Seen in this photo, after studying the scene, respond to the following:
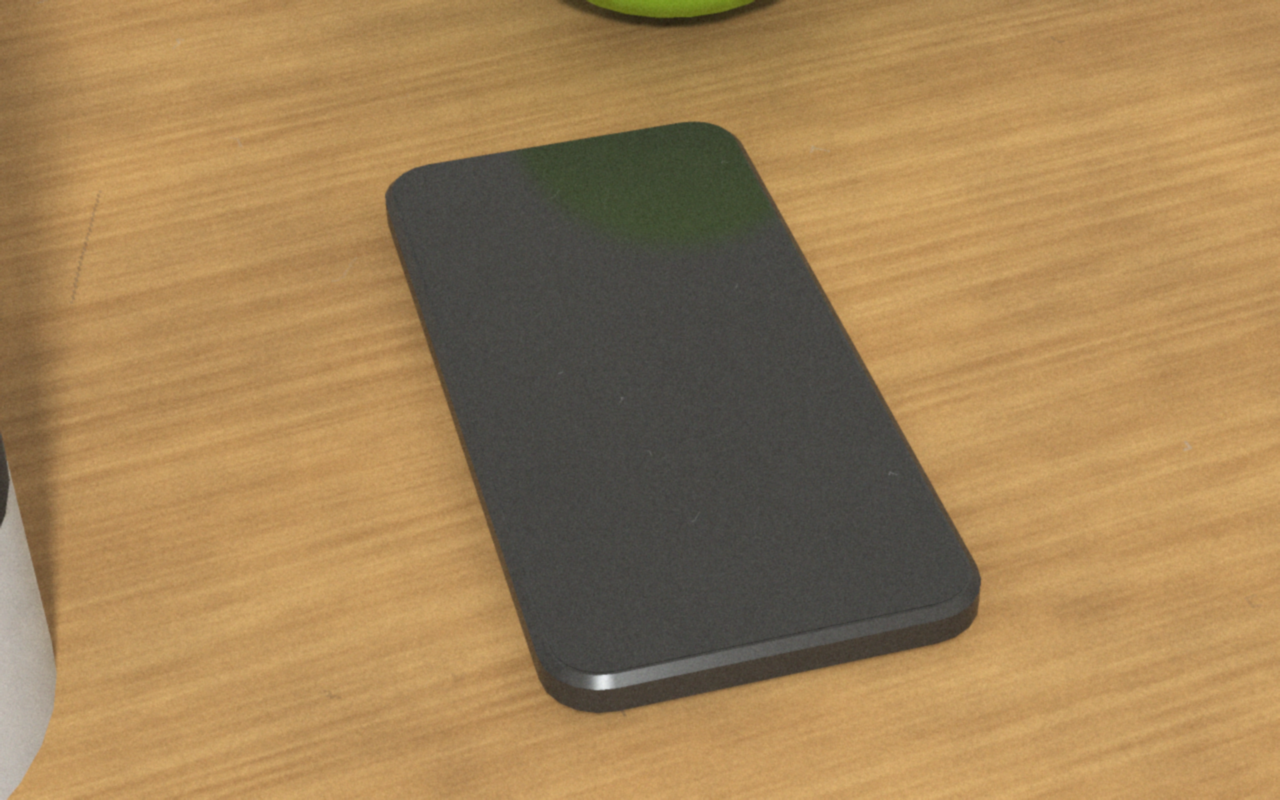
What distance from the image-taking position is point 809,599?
0.380m

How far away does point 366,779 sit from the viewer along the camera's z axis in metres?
0.364

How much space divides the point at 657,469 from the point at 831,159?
110 mm

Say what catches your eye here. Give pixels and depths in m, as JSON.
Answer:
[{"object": "phone", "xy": [669, 421], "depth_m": 0.414}]

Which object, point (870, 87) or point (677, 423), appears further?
point (870, 87)

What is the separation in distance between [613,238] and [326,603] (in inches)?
3.94

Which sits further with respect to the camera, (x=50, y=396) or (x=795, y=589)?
(x=50, y=396)

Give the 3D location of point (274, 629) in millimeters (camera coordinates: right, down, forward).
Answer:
(-58, 37, 389)

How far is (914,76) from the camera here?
1.687ft

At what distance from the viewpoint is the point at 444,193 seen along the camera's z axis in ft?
1.541

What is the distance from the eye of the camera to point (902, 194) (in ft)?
1.576

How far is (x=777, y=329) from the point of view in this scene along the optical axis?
0.434m

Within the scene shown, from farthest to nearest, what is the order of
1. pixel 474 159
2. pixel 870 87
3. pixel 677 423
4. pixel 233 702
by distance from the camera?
pixel 870 87, pixel 474 159, pixel 677 423, pixel 233 702

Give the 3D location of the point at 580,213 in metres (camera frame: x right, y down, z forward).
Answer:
(-0.011, -0.035, 0.463)

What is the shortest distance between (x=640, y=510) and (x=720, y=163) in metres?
0.103

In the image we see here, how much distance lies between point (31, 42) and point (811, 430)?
0.219 m

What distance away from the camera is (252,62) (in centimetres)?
52.5

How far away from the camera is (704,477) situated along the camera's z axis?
0.403m
